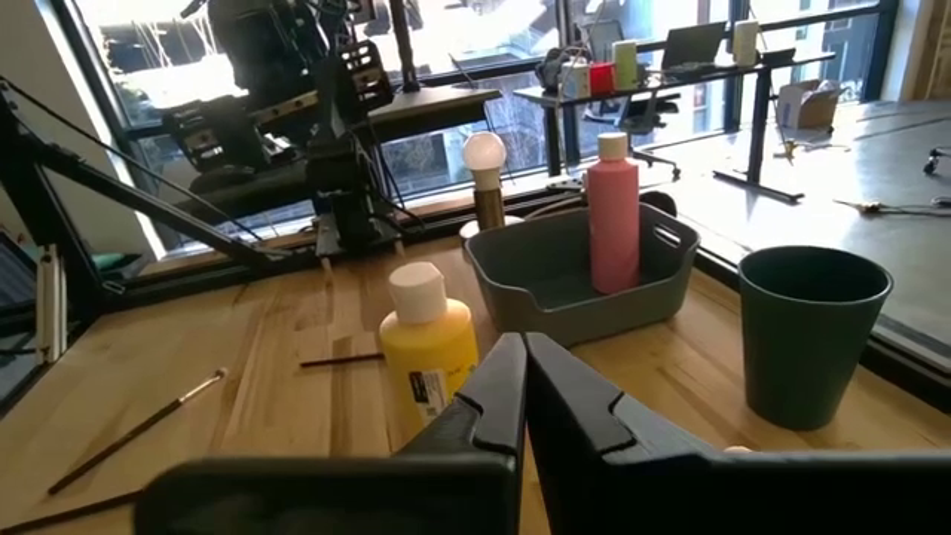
Q1. If you spun the picture half a turn, which of the pink bottle at (x=612, y=179) or the yellow bottle at (x=427, y=333) would sit higher in the frame?
A1. The yellow bottle.

Q2. If the pink bottle at (x=612, y=179) slid a bit rightward in the camera's view, would the room between it and the gripper become smaller or larger?
A2. Larger.

Q3. If the pink bottle at (x=612, y=179) tows the yellow bottle at (x=427, y=333) behind it, which way is the pair heading in the image, left or right?
A3. Right.

Q4. If you pan a magnifier downward starting at the photo's top edge, which of the pink bottle at (x=612, y=179) or the yellow bottle at (x=427, y=333) does it pass over first?
A4. The pink bottle.

